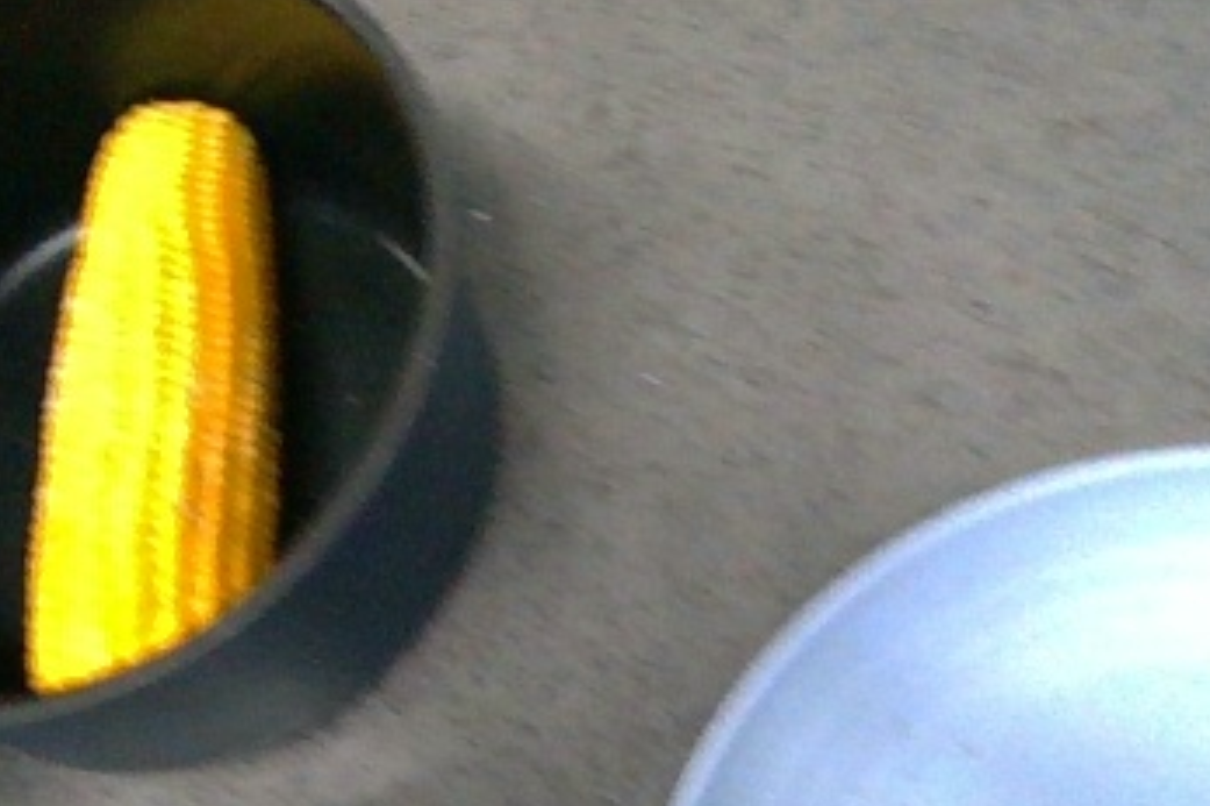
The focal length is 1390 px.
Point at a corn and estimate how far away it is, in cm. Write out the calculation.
Location: (162, 444)
Opposite edges: (46, 391), (272, 411)
Apparent span = √((272 - 46)² + (411 - 391)²) = 227 px
Real span ≈ 4.9 cm
Depth = focal length · real span / apparent span = 1390 · 4.9 / 227 = 30.0 cm
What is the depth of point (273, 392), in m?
0.317
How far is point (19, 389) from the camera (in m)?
0.353
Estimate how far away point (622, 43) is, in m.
0.356
